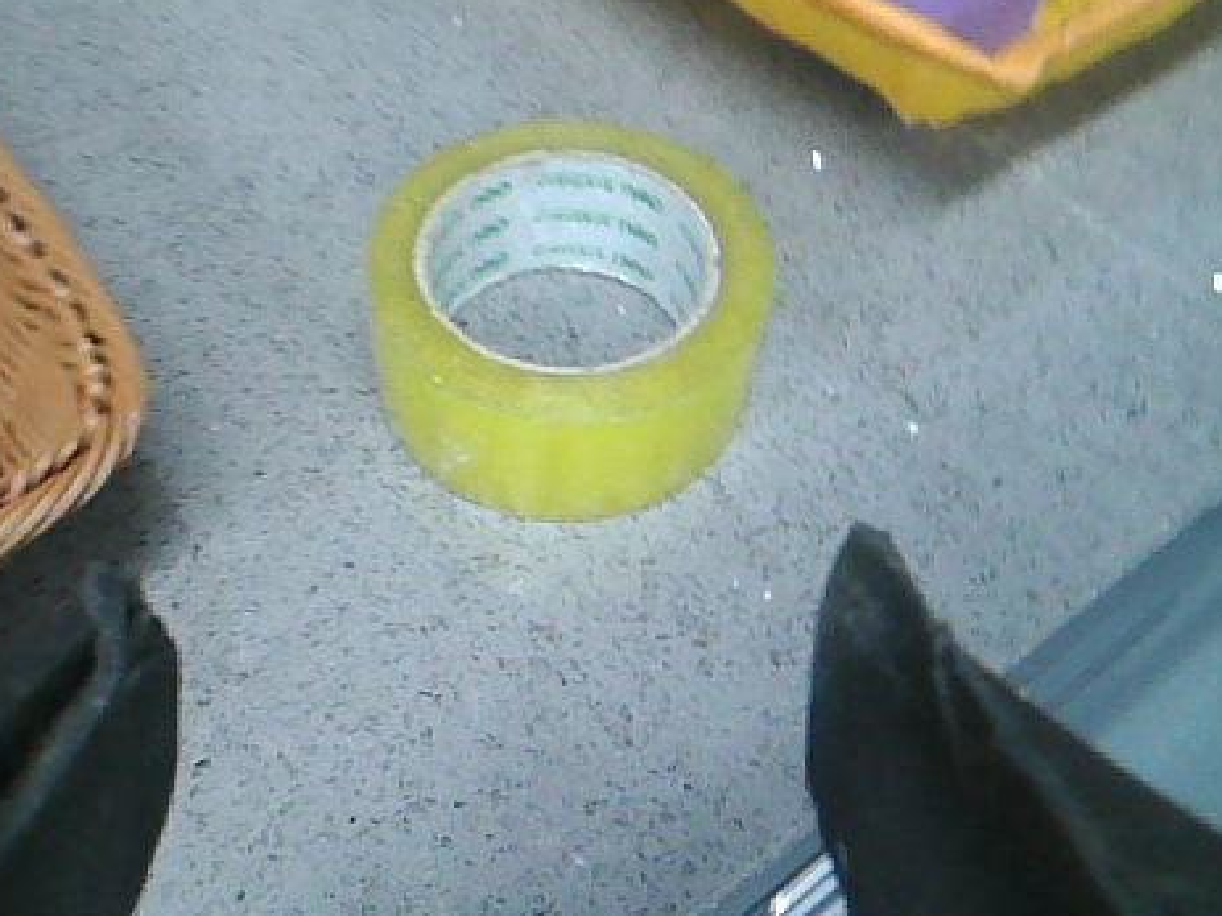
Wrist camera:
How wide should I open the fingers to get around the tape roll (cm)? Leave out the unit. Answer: 10.1
